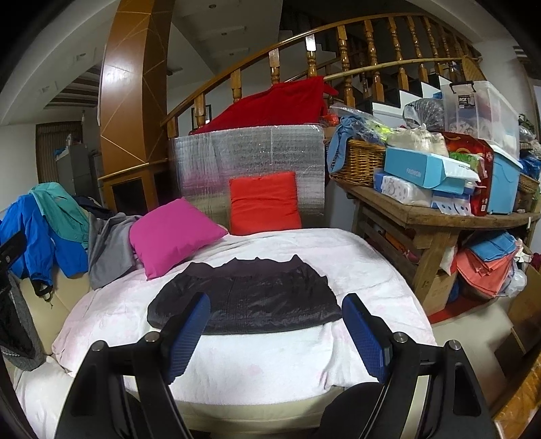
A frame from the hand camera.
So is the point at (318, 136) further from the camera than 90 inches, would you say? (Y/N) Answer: N.
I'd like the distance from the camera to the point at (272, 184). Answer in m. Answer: 1.224
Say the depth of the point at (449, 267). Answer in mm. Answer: 735
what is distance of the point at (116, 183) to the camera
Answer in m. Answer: 1.016
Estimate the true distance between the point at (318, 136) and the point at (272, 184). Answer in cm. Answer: 41.3
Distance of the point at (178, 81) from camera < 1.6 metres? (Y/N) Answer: N.
